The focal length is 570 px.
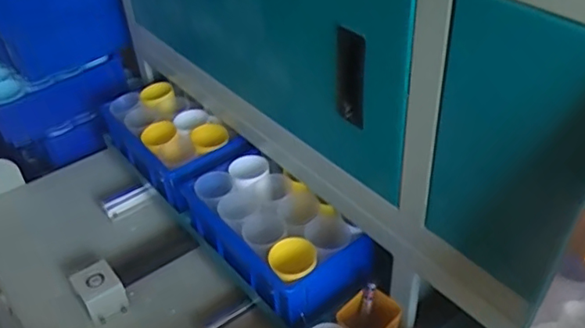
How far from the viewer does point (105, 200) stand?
1.02m

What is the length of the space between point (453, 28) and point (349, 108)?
20.0cm

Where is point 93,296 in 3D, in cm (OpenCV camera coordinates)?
(-29.9, 19.9, 86.2)

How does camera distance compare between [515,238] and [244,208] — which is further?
[244,208]

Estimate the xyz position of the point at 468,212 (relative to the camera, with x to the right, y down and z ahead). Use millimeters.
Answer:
(186, 51, 608)

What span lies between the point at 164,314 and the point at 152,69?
1.614 ft

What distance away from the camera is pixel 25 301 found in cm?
110.3

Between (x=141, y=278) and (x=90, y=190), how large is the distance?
0.26 meters

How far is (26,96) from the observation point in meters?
1.07

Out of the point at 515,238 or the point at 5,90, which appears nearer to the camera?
the point at 515,238

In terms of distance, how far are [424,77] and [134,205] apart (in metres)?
0.68

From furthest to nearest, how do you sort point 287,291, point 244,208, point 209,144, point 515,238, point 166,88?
1. point 166,88
2. point 209,144
3. point 244,208
4. point 287,291
5. point 515,238

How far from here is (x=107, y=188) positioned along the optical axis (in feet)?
3.56

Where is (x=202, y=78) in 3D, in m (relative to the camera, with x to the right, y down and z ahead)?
(-0.174, -0.166, 1.114)

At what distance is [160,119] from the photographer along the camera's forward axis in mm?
1005

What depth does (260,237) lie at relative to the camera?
0.81m

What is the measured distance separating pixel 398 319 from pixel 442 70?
0.37 metres

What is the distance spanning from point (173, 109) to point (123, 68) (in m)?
0.23

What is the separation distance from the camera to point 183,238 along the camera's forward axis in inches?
37.78

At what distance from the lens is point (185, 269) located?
0.92 meters

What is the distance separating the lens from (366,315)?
2.560ft

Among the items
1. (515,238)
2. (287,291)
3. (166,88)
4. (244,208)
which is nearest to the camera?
(515,238)

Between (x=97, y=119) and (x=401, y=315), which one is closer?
(x=401, y=315)
